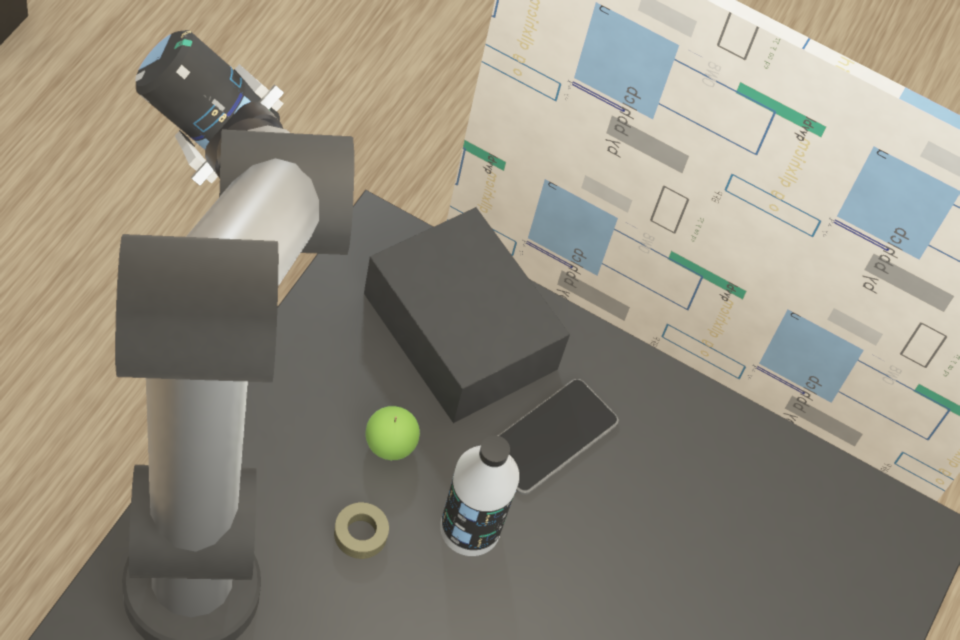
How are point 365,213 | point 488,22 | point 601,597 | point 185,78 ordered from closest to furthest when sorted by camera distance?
1. point 185,78
2. point 601,597
3. point 365,213
4. point 488,22

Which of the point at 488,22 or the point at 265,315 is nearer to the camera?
the point at 265,315

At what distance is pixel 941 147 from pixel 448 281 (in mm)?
615

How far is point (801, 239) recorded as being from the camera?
2555mm

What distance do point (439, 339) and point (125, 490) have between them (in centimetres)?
94.8

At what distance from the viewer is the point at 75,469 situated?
2931 millimetres

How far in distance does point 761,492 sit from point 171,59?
0.816 meters

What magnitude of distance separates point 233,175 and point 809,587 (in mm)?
844

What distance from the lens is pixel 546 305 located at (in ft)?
7.183

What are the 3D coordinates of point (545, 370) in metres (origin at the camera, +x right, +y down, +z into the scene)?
(0.075, 0.058, 2.222)

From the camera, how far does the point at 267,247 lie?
1.467m

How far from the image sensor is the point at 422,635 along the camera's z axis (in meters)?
2.055

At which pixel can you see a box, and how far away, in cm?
(465, 314), 216.9 cm

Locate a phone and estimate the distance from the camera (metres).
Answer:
(557,433), 2.192 metres

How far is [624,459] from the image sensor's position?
7.205 feet

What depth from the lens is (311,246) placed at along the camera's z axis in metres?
1.744

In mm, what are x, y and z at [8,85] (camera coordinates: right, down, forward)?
(-796, -396, 3273)

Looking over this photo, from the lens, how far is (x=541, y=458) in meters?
2.173

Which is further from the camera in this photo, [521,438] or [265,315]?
[521,438]
